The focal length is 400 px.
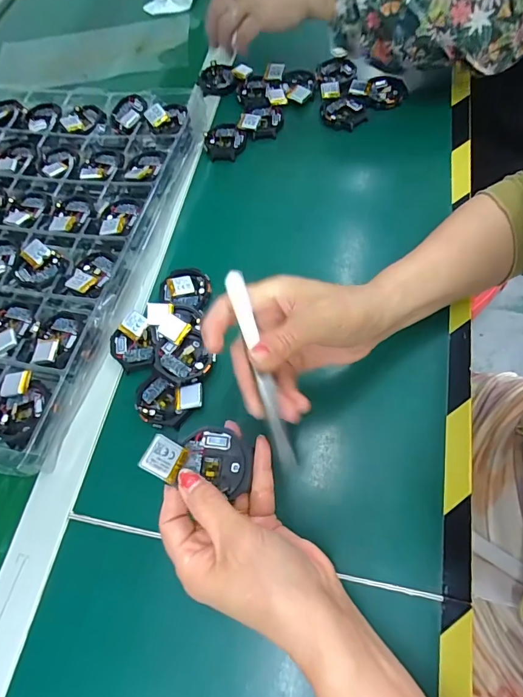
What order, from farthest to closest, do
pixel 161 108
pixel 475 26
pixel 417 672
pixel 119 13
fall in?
pixel 119 13 > pixel 161 108 > pixel 475 26 > pixel 417 672

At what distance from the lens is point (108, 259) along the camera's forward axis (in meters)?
0.403

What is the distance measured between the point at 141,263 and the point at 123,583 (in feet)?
0.956

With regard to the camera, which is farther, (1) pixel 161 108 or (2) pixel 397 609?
(1) pixel 161 108

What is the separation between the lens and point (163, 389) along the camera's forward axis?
1.166ft

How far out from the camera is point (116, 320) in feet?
1.278

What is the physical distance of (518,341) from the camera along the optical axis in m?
1.148

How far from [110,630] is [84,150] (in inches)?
19.48

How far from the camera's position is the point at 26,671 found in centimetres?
27.5

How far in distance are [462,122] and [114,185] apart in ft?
1.392

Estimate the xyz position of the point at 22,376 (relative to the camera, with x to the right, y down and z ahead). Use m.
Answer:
(-0.204, 0.025, 0.347)

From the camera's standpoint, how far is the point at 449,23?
15.98 inches

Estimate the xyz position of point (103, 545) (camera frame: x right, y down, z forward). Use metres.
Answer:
(-0.123, 0.154, 0.311)

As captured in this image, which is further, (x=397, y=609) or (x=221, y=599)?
(x=397, y=609)

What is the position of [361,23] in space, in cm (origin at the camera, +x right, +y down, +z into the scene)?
(10.1, -32.7, 42.1)

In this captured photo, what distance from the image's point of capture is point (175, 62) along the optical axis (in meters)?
0.577

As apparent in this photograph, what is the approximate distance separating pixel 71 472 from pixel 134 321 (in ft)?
0.463

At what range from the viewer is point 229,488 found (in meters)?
0.254

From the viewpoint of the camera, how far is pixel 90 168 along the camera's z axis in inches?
18.40

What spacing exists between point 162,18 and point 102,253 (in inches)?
18.01

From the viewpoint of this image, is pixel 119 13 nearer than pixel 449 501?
No

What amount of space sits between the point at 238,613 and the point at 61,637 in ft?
0.558

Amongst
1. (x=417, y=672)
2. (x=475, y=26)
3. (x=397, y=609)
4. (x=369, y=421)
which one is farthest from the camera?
(x=475, y=26)
